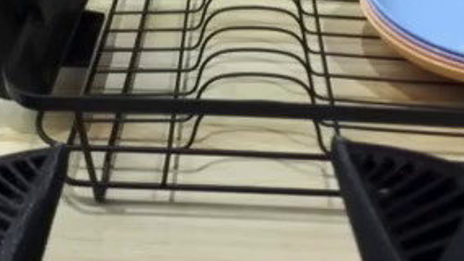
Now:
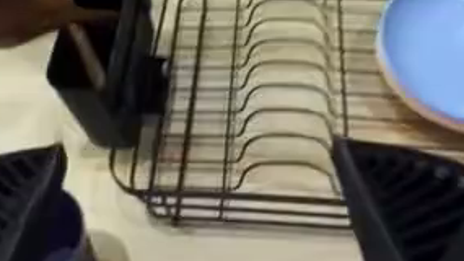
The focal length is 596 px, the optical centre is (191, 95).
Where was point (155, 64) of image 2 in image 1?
[85, 15]
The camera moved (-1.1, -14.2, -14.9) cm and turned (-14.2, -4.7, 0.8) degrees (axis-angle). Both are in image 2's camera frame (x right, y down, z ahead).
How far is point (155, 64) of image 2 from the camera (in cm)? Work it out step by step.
Match in image 1: (85, 15)
Lens distortion: small
With the camera's turn undone = (85, 15) rotated by (14.2, 4.7, -0.8) degrees = (127, -141)
Disparity in y = -141 - 64 = -205 px
Pixels from centre = -141 - 95 = -236 px
Depth = (focal length * move down - pixels from centre * move ahead) / disparity = (596 * (-14.2) - (-236) * (-14.9)) / (-205) = (-8463.2 - 3516.4) / (-205) = -11979.6 / (-205) = 58.4 cm
